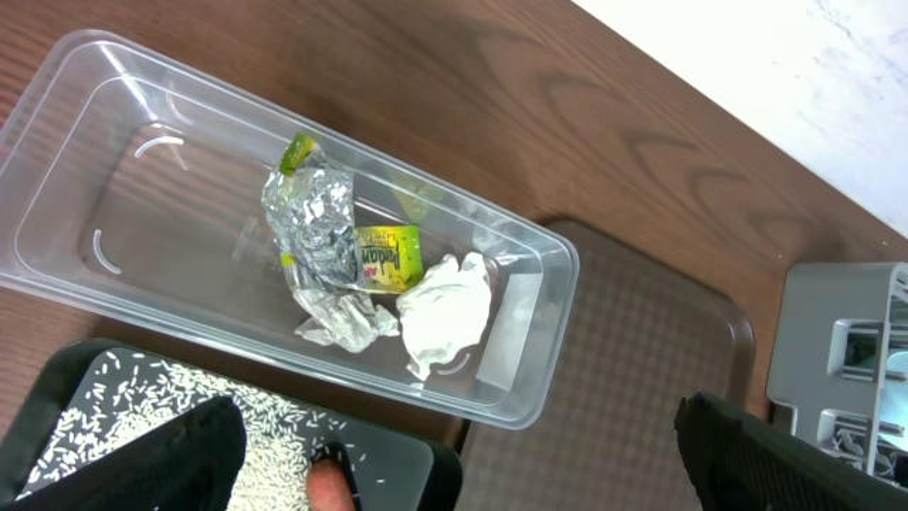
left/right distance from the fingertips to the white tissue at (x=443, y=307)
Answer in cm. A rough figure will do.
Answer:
1 centimeter left, roughly.
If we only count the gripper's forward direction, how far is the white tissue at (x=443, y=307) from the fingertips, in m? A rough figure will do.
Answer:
0.23 meters along the approach axis.
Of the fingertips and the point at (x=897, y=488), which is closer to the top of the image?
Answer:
The fingertips are nearer the top of the image than the point at (x=897, y=488).
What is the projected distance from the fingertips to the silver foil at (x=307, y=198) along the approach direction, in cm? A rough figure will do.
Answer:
19 centimeters forward.
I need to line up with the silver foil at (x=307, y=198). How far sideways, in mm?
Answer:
Something like 89 millimeters left.
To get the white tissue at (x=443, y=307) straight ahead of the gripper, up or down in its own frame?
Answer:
Shift down.
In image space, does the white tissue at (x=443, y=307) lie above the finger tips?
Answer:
Yes.
